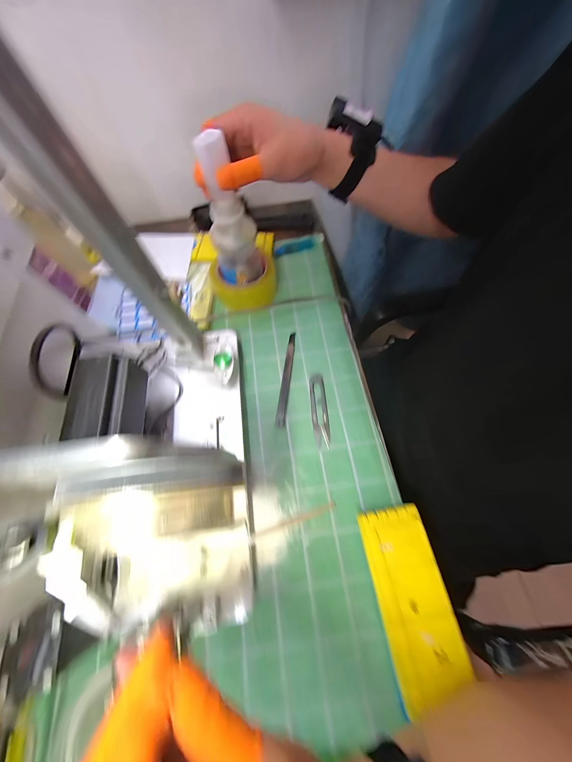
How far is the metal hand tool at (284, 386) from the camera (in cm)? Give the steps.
Opposite edges: (292, 333), (279, 428)
Actual size across the view ≈ 14.3 cm
Size in pixels = √((292 − 279)² + (428 − 333)²) = 96 px
Focal length ≈ 250 px
Depth = focal length × actual size ÷ size in pixels = 250 × 14.3 ÷ 96 = 37.2 cm
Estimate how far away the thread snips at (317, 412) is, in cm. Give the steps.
Opposite edges: (318, 373), (326, 447)
Actual size across the view ≈ 10.5 cm
Size in pixels = √((326 − 318)² + (447 − 373)²) = 74 px
Depth = focal length × actual size ÷ size in pixels = 250 × 10.5 ÷ 74 = 35.5 cm
